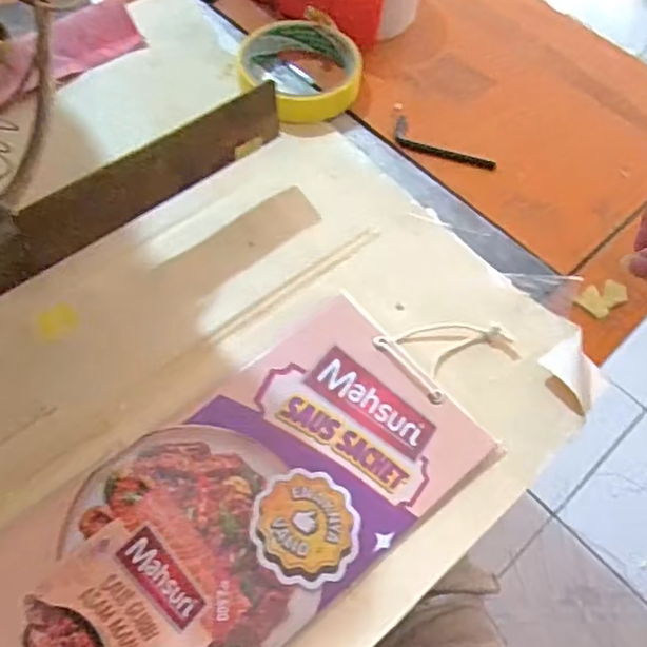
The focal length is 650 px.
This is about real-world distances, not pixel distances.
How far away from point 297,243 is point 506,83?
222 mm

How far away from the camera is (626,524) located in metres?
1.18

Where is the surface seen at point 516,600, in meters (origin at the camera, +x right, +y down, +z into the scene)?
(0.319, 0.456, 1.065)

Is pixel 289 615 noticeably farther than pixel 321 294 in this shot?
No

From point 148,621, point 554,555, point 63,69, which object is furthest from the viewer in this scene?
point 554,555

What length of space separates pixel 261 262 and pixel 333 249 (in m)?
0.05

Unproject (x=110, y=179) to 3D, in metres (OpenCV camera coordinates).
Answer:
(-0.113, -0.076, 0.342)

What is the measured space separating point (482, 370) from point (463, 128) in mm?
195

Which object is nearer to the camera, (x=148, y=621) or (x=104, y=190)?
(x=148, y=621)

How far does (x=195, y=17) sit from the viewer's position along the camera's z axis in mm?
511

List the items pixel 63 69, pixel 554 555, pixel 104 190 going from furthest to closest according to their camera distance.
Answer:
pixel 554 555
pixel 63 69
pixel 104 190

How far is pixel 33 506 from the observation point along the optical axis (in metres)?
0.32

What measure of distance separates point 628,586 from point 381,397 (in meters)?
0.99

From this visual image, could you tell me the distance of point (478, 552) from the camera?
3.581 ft

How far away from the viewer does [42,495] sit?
0.32 meters

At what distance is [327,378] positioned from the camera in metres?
0.35

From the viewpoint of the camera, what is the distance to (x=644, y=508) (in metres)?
1.19

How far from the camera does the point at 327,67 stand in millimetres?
495

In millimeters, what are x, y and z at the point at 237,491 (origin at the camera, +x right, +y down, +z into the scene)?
(-43, 84, 324)

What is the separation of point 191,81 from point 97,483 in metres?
0.30

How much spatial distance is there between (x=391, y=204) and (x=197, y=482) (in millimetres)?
216

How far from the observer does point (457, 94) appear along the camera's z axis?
1.591ft

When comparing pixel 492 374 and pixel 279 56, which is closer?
pixel 492 374
